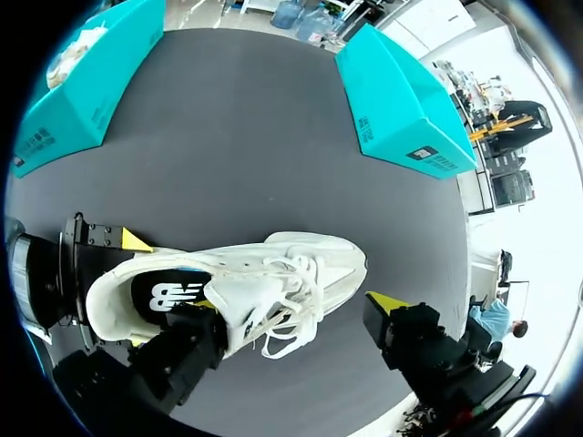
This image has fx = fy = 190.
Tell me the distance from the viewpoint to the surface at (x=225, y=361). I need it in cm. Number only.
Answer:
18.2
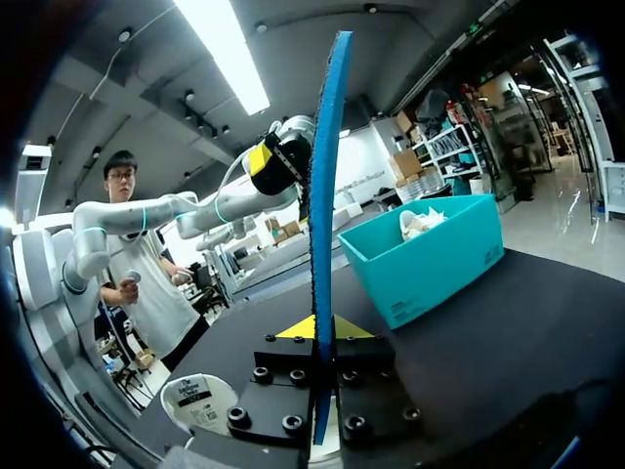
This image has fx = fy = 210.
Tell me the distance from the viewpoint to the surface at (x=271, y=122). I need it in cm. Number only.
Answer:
405.6
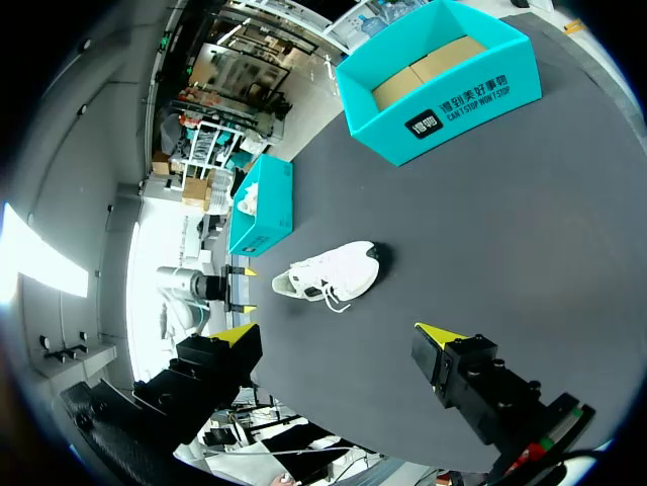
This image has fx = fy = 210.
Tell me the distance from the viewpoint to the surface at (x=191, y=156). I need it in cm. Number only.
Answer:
300.5
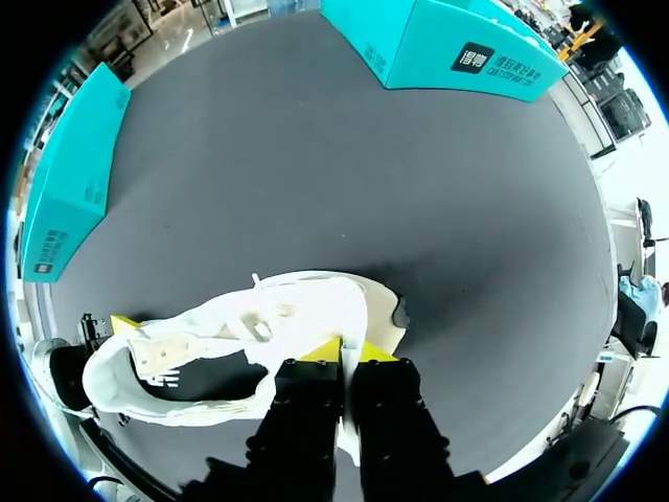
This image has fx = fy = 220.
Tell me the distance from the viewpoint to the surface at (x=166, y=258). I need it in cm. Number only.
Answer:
17.2
